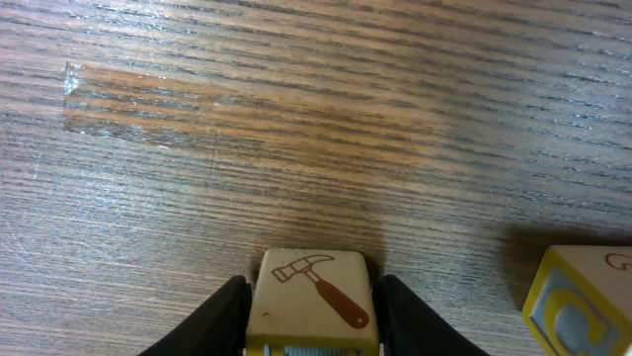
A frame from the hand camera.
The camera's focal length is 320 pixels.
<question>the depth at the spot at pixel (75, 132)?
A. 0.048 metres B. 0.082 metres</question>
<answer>B</answer>
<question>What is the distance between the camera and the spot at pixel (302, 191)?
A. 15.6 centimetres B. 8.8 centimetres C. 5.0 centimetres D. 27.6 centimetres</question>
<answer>B</answer>
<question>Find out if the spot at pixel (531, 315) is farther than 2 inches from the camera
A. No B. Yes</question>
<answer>B</answer>
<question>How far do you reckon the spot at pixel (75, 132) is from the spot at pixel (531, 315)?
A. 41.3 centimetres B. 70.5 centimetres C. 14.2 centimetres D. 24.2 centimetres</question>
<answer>C</answer>
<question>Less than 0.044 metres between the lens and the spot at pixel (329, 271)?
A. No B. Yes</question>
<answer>A</answer>
